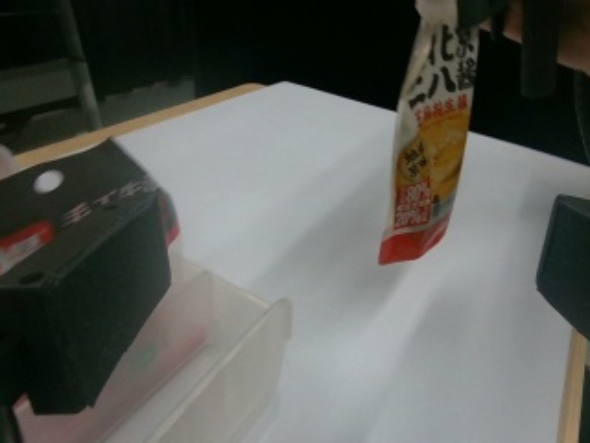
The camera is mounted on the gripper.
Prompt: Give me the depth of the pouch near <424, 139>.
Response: 0.213 metres.

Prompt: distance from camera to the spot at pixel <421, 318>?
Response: It's 0.284 metres away.

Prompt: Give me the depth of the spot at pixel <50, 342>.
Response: Maybe 0.058 metres.

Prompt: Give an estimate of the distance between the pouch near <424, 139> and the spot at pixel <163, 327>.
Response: I'd say 0.171 metres.

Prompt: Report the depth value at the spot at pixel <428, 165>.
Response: 0.220 metres or so.

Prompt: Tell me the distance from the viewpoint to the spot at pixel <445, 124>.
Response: Approximately 0.216 metres.

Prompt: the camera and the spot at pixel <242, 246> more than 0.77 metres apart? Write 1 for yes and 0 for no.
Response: 0

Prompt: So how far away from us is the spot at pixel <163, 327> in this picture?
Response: It's roughly 0.212 metres from the lens.

